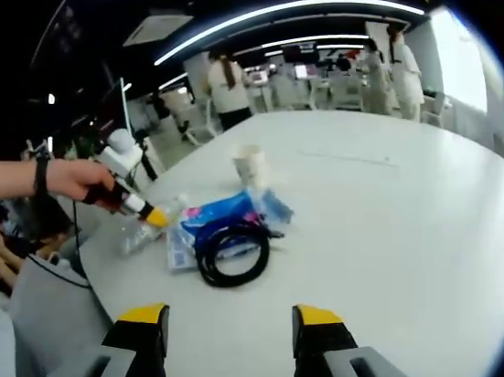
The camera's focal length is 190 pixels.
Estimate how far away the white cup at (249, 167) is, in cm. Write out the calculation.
True size ≈ 6.0 cm
Opposite edges: (236, 170), (265, 165)
Apparent size = sqrt((265 - 236)^2 + (170 - 165)^2) = 29 px
Distance from the camera = focal length * true size / apparent size = 190 * 6.0 / 29 = 39.3 cm
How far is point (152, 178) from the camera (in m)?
0.764
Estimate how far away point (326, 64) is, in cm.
205.8
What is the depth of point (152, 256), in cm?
34.3
